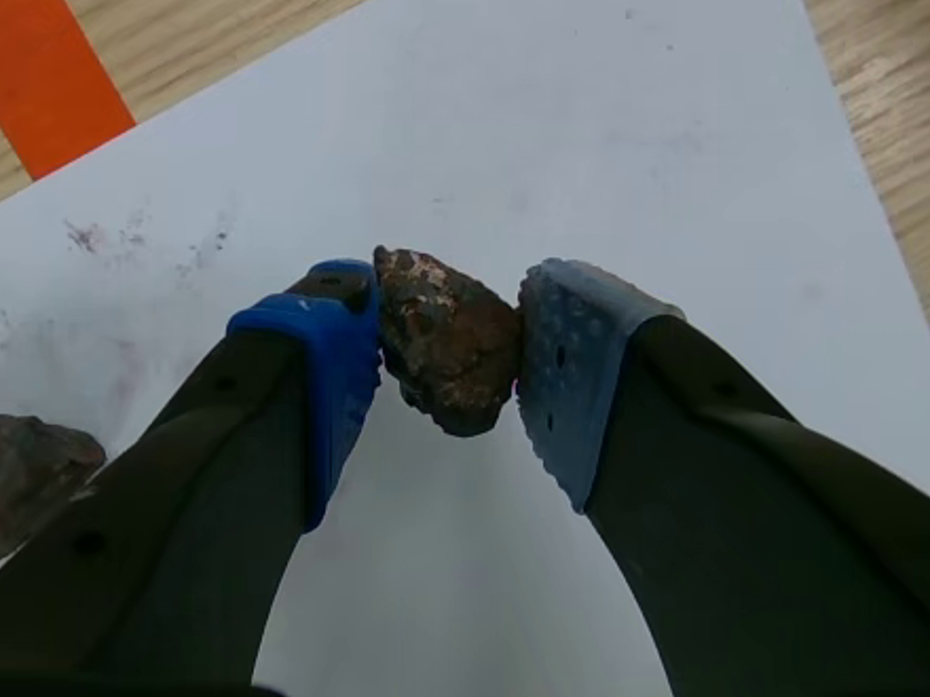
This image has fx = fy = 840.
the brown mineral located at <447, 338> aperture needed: 23 millimeters
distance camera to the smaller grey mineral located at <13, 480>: 128 millimeters
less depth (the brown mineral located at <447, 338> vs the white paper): The brown mineral
